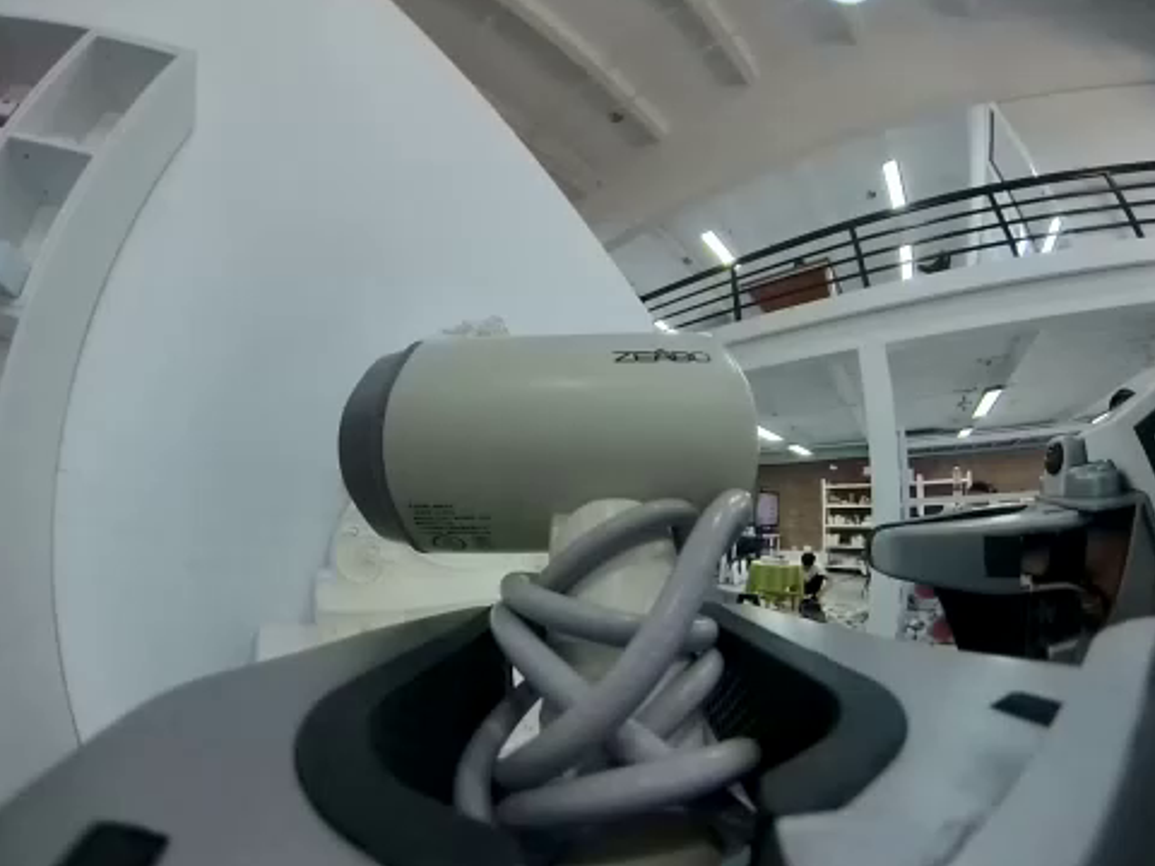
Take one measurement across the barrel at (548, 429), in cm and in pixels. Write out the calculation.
Real span ≈ 5.7 cm
Edges: (548, 335), (548, 528)
Span in the image = 528 - 335 = 193 px
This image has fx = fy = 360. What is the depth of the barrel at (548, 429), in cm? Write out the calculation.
Depth = focal length * real span / span in the image = 360 * 5.7 / 193 = 10.6 cm
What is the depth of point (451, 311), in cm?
97.5
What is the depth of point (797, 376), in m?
3.194
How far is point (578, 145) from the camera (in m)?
4.180
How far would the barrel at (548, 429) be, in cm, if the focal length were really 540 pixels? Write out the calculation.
Depth = focal length * real span / span in the image = 540 * 5.7 / 193 = 15.9 cm
